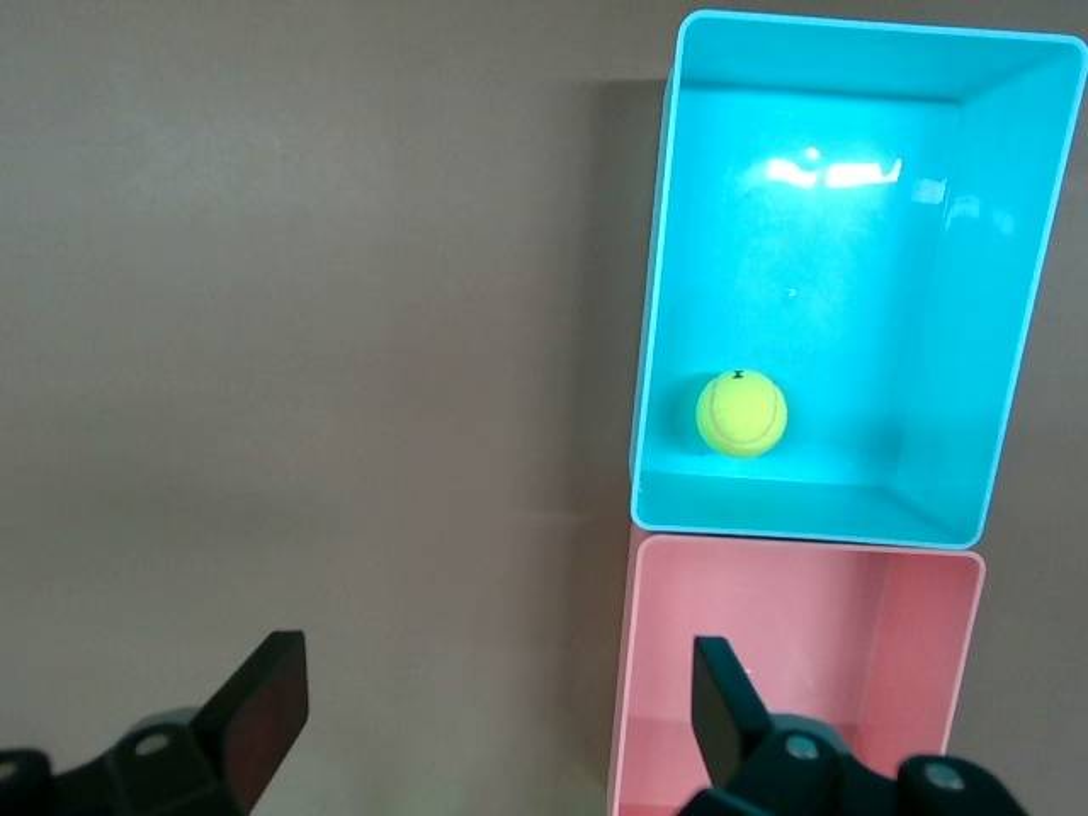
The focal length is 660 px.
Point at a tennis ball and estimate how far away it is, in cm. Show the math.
Position in the image: (742, 415)
Endpoints: (696, 414), (787, 414)
Apparent size = 787 - 696 = 91 px
Physical size: about 6.5 cm
Depth = focal length * physical size / apparent size = 660 * 6.5 / 91 = 47.1 cm
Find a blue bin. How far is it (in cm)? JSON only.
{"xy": [1002, 289], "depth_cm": 43.3}
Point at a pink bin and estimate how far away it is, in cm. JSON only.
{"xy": [655, 682], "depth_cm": 57.8}
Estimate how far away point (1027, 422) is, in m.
0.53
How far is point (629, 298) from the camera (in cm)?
50.8
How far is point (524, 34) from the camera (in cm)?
46.9
